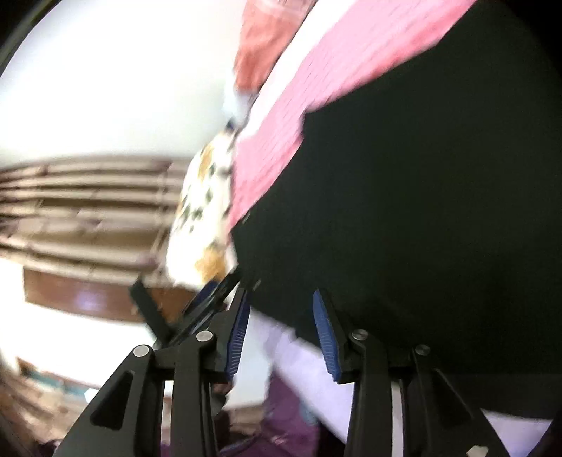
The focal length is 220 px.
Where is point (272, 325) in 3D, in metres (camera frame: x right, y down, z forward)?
(-0.011, 0.134, 0.310)

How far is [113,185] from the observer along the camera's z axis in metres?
0.91

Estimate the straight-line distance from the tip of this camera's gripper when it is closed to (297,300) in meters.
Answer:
0.11

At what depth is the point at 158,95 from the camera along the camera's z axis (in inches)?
23.87

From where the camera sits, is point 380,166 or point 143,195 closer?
point 380,166

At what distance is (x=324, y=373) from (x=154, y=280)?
3.609 feet

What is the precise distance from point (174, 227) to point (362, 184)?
0.92 metres

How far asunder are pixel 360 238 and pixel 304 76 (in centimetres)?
27.8

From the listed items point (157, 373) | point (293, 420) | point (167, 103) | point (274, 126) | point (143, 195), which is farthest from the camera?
point (143, 195)

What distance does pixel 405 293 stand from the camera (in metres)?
0.12

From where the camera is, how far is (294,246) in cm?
24.2

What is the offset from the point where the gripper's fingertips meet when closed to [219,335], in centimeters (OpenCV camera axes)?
(-2.6, 0.4, -4.9)

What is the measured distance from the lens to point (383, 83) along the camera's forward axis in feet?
0.38

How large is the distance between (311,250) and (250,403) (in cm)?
154.8

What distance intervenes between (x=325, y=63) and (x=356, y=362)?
0.31 meters

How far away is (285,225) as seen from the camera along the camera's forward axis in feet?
0.84

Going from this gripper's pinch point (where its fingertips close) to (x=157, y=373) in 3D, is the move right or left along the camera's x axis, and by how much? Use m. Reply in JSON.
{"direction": "left", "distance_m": 0.048}

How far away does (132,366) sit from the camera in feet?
0.17

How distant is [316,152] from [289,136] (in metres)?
0.14

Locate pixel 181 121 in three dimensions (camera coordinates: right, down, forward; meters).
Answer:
(-0.445, -0.527, 0.796)

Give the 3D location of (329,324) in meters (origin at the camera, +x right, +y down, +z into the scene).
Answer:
(0.021, 0.037, 0.086)

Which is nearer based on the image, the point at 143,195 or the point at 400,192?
the point at 400,192

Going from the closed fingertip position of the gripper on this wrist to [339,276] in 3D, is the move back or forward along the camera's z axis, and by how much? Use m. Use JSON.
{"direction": "forward", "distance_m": 0.046}

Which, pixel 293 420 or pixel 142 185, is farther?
pixel 142 185

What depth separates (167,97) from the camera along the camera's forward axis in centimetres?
63.2

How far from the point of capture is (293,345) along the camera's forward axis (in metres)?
0.25

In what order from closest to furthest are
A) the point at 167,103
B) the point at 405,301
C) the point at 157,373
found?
the point at 157,373, the point at 405,301, the point at 167,103
